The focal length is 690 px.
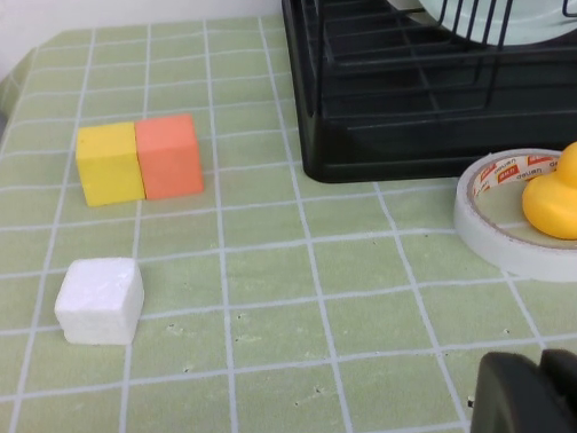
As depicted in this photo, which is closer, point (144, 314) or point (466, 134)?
point (144, 314)

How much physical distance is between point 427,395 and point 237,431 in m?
0.09

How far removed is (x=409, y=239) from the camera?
0.40 meters

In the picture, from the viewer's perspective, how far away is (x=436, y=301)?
36.3cm

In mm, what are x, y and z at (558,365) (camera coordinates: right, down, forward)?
(40, 22, 105)

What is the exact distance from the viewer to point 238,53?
617mm

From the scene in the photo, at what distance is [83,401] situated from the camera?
319mm

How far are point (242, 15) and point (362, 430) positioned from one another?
1.590 feet

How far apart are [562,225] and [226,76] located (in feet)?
1.01

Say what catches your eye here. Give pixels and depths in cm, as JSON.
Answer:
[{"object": "duck", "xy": [569, 189], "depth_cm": 39.4}]

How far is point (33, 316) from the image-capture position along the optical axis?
364 mm

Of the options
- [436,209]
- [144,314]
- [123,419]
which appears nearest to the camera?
[123,419]

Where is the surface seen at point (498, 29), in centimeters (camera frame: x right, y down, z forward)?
(15.8, -14.2, 53.7)

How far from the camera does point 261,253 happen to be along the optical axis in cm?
39.9

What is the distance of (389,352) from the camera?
0.34 m

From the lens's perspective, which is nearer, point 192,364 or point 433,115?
point 192,364

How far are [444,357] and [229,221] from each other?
0.16 m

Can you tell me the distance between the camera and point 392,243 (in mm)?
402
